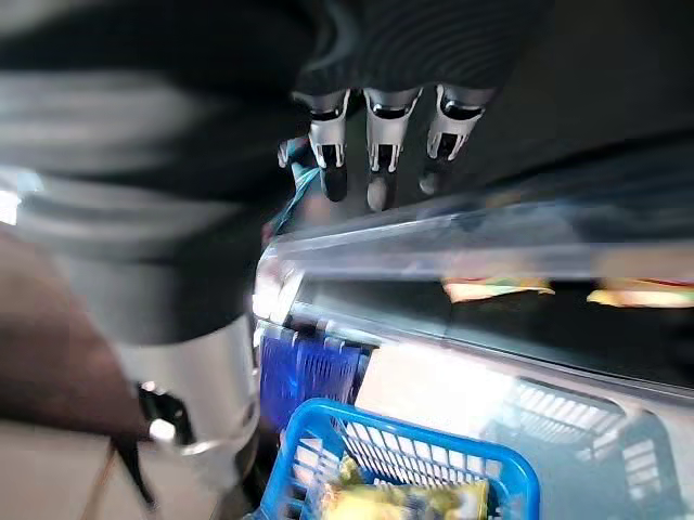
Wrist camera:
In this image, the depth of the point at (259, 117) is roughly 6.8 centimeters.
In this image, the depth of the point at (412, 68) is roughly 8.2 centimeters.
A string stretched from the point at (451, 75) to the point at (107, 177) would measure 8.3 centimeters.
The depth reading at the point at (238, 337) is 11.2 centimeters.
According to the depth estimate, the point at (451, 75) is 8.8 centimeters from the camera.
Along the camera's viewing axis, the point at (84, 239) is 7.2 centimeters out.
